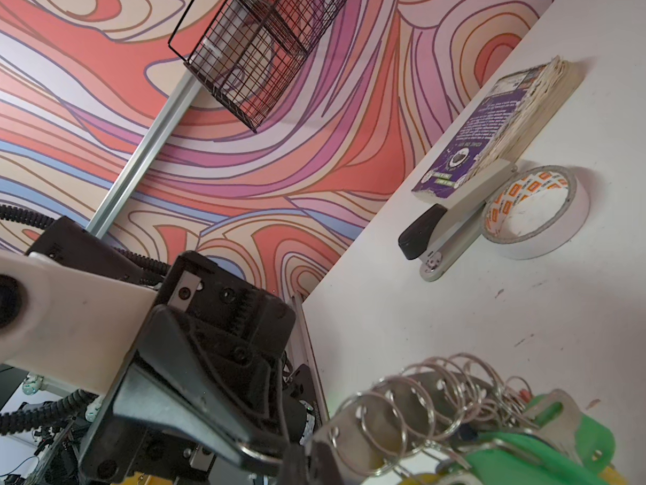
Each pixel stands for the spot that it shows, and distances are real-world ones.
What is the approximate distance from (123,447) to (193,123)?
546 mm

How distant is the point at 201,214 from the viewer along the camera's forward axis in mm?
649

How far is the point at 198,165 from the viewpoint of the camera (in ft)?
2.04

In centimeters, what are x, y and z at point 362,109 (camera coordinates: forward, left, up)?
(64.7, -6.7, 21.9)

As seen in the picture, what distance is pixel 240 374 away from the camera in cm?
15.8

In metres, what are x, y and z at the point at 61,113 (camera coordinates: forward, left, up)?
(0.562, 0.422, 0.193)

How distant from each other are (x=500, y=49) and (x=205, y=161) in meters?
0.55

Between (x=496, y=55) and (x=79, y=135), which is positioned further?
(x=496, y=55)

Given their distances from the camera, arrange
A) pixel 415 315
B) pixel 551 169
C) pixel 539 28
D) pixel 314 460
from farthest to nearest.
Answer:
1. pixel 539 28
2. pixel 415 315
3. pixel 551 169
4. pixel 314 460

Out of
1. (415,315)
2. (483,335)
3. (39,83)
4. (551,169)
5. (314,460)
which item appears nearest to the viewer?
(314,460)

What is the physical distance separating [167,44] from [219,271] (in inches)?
20.24

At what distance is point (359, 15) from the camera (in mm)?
602

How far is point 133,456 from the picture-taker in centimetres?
14.7

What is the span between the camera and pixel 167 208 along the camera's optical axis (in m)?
0.64

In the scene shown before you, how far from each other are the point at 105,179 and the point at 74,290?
0.55 metres

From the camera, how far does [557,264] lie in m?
0.32

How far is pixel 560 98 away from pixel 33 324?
531 mm

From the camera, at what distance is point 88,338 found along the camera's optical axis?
15.0cm

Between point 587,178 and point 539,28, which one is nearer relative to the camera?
point 587,178

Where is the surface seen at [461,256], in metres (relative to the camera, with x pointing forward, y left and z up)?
(0.422, -0.158, -0.016)

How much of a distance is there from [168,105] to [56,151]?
20.6 cm

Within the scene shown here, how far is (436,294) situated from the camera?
1.369ft

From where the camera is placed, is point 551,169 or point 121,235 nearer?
point 551,169
